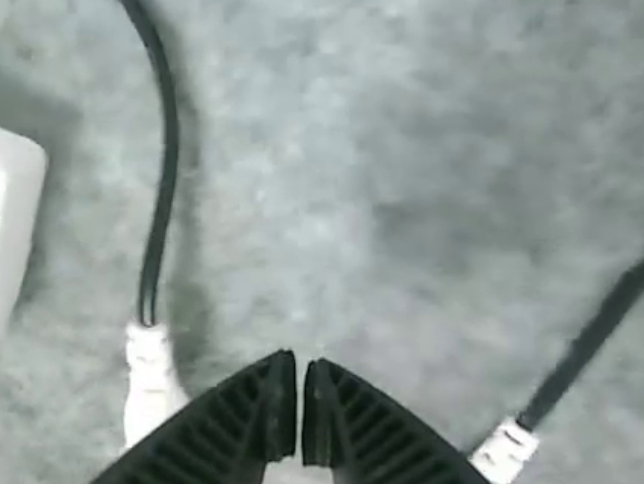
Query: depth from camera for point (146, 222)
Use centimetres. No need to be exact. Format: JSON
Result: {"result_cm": 16}
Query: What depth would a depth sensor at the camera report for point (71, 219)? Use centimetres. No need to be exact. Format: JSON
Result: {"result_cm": 16}
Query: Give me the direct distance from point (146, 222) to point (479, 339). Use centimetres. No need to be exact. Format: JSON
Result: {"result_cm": 8}
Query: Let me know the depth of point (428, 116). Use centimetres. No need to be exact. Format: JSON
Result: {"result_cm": 15}
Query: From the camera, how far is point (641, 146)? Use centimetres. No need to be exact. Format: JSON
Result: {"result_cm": 15}
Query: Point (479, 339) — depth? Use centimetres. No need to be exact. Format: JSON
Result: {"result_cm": 17}
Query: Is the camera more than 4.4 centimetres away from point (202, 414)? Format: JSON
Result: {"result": true}
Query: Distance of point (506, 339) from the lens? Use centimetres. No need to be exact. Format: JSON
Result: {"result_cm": 17}
